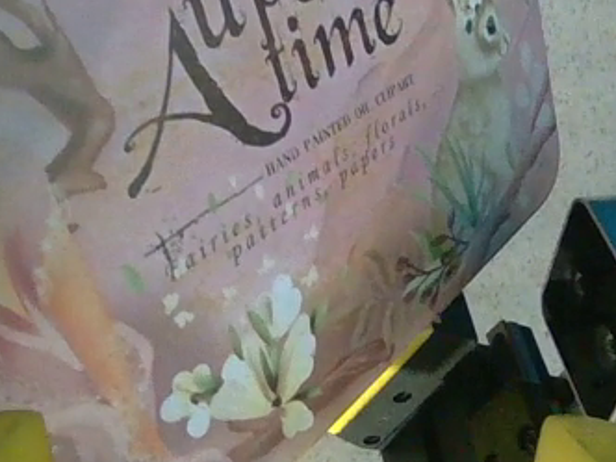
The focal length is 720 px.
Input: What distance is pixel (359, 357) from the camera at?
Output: 15.8 cm.
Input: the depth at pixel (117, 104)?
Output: 10.8 cm.
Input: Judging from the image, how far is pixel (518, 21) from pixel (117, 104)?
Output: 12.0 cm.
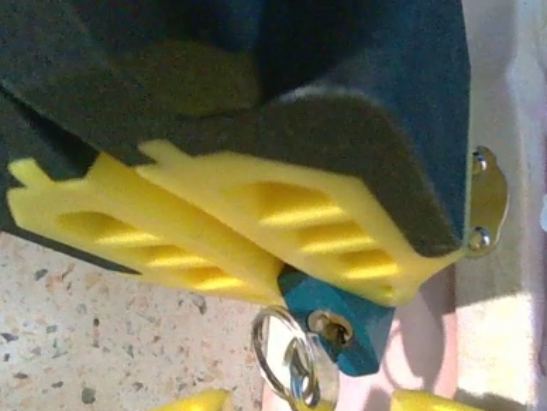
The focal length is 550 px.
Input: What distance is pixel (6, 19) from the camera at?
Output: 3.2 cm.
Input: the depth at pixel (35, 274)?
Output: 13.2 cm.
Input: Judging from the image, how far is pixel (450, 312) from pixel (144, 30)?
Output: 9.8 cm.
